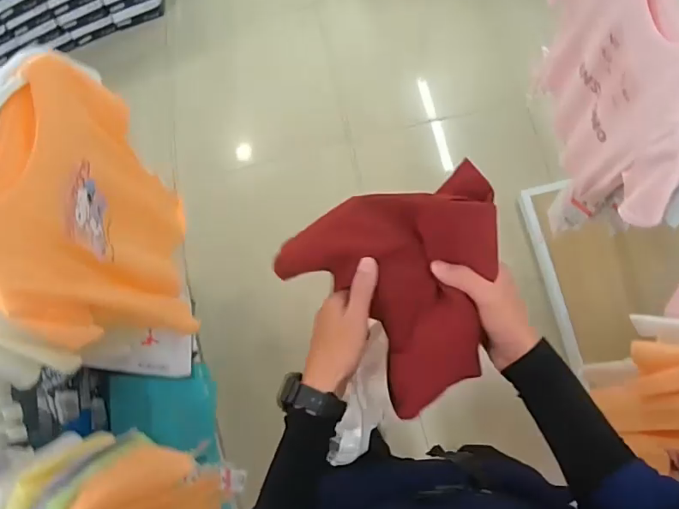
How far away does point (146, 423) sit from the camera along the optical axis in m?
1.292

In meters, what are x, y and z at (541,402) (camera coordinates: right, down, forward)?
(0.181, 0.136, 0.439)

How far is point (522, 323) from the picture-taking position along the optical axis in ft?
1.419

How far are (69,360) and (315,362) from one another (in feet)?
1.570

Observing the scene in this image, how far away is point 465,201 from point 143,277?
0.683 metres

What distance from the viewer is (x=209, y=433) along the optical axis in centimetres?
130.1

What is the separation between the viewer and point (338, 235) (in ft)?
1.603

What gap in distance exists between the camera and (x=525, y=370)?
44.7cm

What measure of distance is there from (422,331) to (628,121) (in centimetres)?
48.4

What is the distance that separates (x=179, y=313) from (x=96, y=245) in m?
0.267

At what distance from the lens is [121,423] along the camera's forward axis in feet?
4.252

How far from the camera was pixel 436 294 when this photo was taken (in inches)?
18.08

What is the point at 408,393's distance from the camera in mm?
451

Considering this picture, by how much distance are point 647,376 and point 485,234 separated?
1.280 ft

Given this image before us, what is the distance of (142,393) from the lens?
1305 mm

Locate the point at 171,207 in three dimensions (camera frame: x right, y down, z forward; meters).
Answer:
(-0.366, -0.100, 1.098)

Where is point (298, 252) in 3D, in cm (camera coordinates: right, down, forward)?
(-4.2, -0.2, 53.8)
